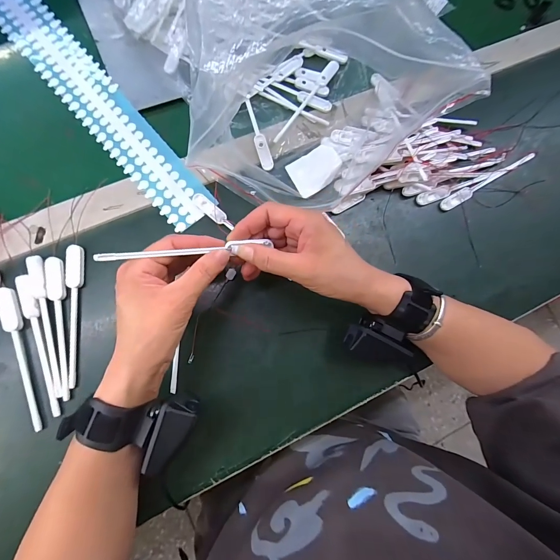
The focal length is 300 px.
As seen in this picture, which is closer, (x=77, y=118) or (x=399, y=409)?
(x=77, y=118)

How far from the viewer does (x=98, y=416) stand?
22.5cm

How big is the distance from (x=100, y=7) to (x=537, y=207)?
612 millimetres

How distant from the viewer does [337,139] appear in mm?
358

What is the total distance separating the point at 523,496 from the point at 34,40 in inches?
26.84

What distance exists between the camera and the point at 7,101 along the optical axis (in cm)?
34.2

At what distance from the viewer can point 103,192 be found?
1.096 ft

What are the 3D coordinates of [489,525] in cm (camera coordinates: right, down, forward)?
(14.9, 17.4, 21.2)

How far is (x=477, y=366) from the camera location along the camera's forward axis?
0.295 meters

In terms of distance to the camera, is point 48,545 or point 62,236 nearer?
point 48,545

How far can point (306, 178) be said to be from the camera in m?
0.350

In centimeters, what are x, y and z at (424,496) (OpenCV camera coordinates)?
(11.9, 17.9, 24.8)

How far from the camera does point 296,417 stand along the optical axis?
1.057 feet

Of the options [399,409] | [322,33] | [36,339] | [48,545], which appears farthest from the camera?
[399,409]

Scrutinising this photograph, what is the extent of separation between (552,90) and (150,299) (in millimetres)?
581

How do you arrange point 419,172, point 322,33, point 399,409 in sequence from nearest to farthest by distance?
point 419,172 → point 322,33 → point 399,409

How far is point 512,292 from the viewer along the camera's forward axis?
1.195ft

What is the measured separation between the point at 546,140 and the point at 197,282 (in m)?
0.494

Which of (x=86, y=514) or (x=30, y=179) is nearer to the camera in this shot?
(x=86, y=514)

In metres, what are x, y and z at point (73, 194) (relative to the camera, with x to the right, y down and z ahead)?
(-0.232, -0.096, 0.337)

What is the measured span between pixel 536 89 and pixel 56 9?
63.3 centimetres

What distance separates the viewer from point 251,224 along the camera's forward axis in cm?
26.8

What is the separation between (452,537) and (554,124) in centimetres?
50.1
